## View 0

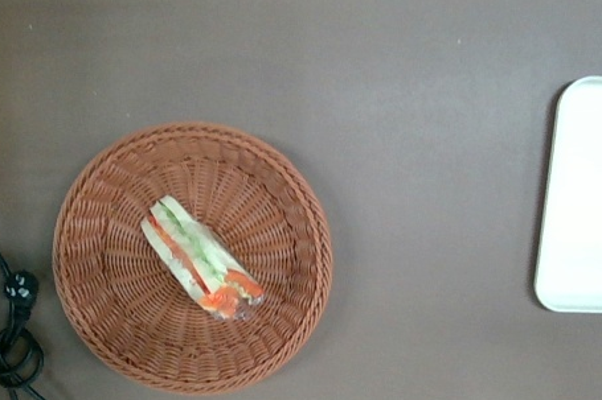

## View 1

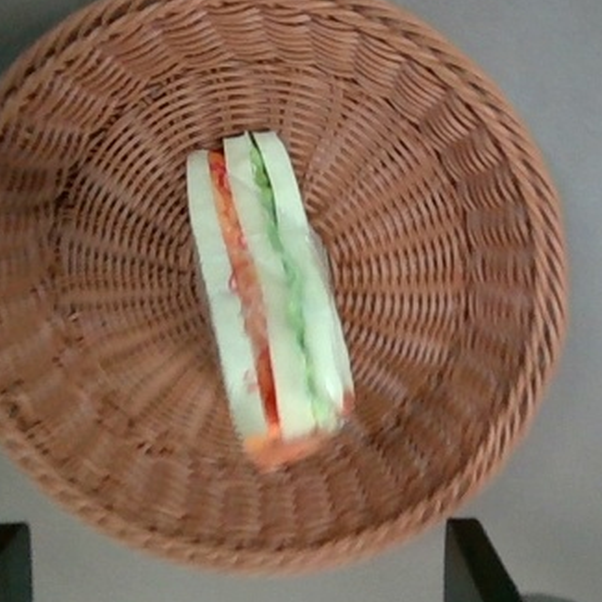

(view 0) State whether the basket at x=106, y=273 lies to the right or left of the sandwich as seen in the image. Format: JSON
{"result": "left"}
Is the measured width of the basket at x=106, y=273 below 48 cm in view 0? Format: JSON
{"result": true}
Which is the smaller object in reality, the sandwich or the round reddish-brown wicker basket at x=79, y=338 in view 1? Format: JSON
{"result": "sandwich"}
